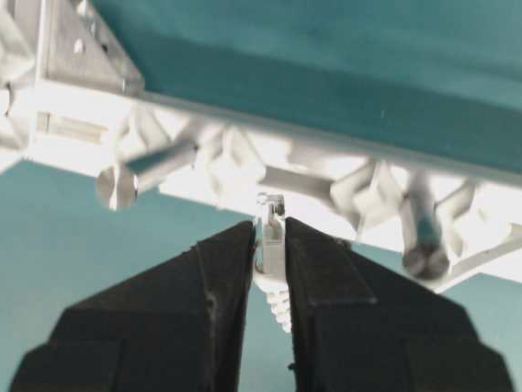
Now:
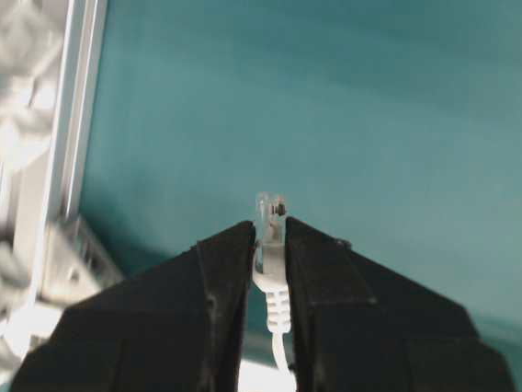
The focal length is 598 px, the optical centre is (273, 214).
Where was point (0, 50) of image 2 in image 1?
out of view
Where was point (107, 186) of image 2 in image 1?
out of view
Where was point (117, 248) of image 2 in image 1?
[128, 39]
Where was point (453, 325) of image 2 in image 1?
on the gripper
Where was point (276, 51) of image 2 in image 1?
out of view
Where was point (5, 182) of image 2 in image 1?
out of view
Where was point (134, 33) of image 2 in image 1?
out of view
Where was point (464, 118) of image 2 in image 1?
out of view
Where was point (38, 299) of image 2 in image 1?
[43, 76]
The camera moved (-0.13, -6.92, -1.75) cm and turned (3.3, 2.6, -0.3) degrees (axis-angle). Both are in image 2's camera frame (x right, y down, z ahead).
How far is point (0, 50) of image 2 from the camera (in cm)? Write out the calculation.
In image 1: out of view, so can't triangulate
Estimated depth: about 20.5 cm
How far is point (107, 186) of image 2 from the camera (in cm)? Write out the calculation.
In image 1: out of view, so can't triangulate
Estimated depth: about 24.5 cm
